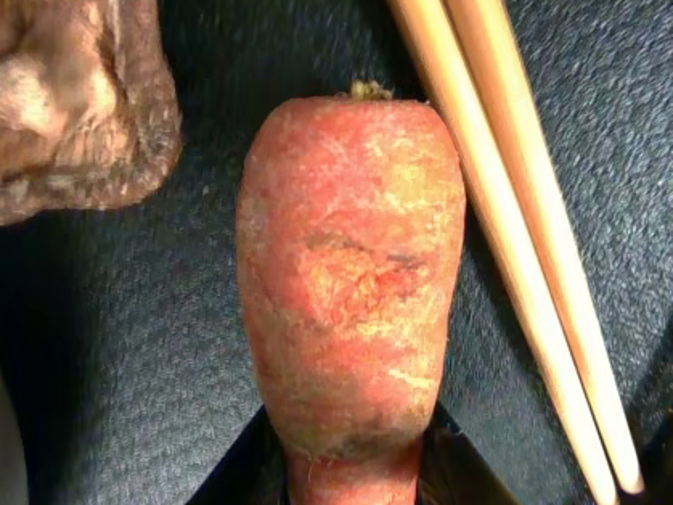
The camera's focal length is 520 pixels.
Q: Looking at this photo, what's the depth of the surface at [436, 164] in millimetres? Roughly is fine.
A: 64 millimetres
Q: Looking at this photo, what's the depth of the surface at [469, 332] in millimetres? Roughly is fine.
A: 96 millimetres
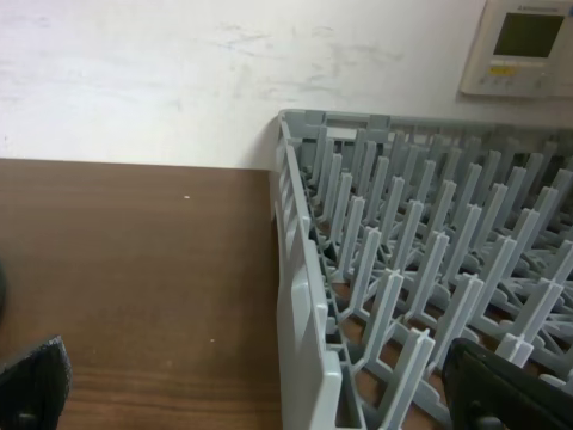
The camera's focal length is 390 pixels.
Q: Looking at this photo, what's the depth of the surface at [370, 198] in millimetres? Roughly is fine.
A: 523 millimetres
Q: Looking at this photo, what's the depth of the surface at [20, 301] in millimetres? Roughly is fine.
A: 320 millimetres
